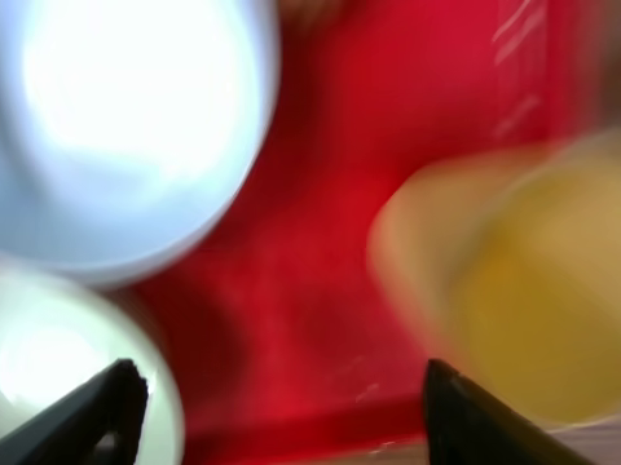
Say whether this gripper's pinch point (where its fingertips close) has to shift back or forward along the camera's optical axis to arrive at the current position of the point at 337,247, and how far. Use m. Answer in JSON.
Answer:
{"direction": "forward", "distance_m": 0.081}

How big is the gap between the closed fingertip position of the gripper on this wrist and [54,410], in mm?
45

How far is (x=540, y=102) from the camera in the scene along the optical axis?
17.4cm

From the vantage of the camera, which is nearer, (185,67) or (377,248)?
(185,67)

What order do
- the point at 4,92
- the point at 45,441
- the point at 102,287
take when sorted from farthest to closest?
the point at 102,287 → the point at 4,92 → the point at 45,441

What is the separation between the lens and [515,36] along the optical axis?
0.167 metres

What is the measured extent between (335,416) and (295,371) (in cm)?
3.0

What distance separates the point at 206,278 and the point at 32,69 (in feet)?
0.327

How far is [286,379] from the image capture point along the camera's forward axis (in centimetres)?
18.6

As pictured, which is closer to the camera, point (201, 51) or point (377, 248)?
point (201, 51)

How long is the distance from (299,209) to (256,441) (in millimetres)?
109

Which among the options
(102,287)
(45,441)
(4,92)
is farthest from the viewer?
(102,287)

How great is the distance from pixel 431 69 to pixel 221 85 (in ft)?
0.265

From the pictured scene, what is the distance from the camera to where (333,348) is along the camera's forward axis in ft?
0.610

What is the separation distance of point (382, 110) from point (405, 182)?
0.030 metres

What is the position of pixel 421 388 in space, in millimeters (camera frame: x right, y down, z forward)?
(51, 72, 198)

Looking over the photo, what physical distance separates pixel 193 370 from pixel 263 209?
3.02 inches

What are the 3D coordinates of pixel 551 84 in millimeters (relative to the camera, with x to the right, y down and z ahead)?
(96, -59, 173)

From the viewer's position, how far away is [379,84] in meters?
0.163

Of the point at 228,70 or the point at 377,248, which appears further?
the point at 377,248

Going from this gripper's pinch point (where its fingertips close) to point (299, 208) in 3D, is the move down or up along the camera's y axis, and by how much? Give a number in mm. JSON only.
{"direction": "up", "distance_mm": 44}

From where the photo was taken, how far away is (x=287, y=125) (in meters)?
0.161

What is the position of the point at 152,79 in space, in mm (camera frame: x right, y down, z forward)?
(-58, -56, 149)

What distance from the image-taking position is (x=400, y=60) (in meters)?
0.162

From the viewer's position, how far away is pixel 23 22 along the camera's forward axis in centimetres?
13.8

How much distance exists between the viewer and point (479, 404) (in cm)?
7.2

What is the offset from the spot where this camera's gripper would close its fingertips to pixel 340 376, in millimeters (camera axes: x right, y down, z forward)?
(21, 31, 95)
